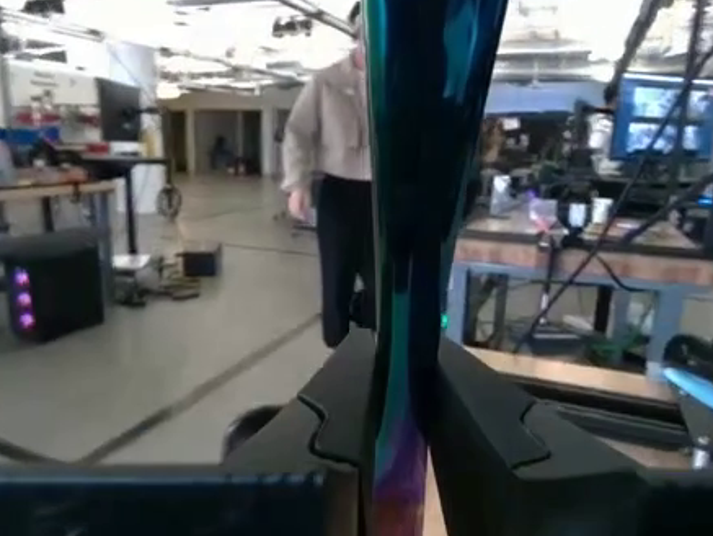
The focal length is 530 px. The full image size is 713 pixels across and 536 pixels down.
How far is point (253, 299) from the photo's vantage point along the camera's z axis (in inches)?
157.76

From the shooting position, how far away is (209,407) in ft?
7.966

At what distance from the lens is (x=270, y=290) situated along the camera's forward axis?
13.914 feet

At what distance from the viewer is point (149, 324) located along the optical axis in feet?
11.344

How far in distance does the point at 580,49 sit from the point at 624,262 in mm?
3759

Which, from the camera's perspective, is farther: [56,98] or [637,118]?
[56,98]

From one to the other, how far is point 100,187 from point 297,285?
1661mm

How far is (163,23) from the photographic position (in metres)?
5.198

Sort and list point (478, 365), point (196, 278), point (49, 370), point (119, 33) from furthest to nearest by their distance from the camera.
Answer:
point (119, 33), point (196, 278), point (49, 370), point (478, 365)

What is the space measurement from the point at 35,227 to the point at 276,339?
5.857 feet

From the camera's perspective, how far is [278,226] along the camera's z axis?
5929mm

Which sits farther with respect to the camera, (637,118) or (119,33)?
(119,33)

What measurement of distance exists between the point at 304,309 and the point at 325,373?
147.88 inches

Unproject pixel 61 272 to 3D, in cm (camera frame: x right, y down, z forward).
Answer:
(-176.7, 2.5, 312.7)

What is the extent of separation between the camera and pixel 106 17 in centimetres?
503.5

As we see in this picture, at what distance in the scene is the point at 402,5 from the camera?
0.205ft

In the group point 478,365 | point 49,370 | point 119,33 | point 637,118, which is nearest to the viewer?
point 478,365

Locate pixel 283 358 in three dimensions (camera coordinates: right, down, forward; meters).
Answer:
(-0.417, 0.513, 2.986)

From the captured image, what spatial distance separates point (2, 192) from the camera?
286.6 cm

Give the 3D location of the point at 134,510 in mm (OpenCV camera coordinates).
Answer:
(-15, 16, 34)

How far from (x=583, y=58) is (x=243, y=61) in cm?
323.9

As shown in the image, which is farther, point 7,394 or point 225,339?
point 225,339

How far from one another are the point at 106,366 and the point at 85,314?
664 mm
